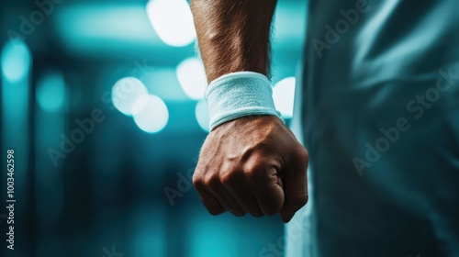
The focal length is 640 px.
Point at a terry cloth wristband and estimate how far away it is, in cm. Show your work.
Location: (239, 97)
Opposite edges: (207, 104), (272, 90)
Span in the image = √((272 - 207)² + (104 - 90)²) = 66 px
True span ≈ 6.3 cm
Depth = focal length × true span / span in the image = 640 × 6.3 / 66 = 61.1 cm
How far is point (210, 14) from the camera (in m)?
0.662
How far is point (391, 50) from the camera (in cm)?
72.3
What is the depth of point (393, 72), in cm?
70.9
